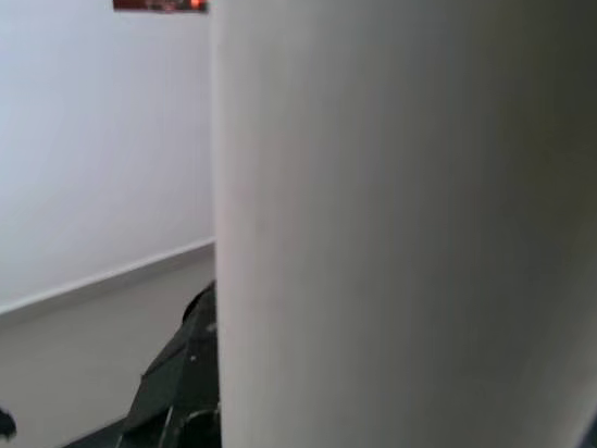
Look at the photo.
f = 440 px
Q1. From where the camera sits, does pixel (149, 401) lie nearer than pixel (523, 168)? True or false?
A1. False

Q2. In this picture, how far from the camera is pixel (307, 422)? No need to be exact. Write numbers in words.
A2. Two inches

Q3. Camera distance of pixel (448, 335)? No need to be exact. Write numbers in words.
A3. Two inches

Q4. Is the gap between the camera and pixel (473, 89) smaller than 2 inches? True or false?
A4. True

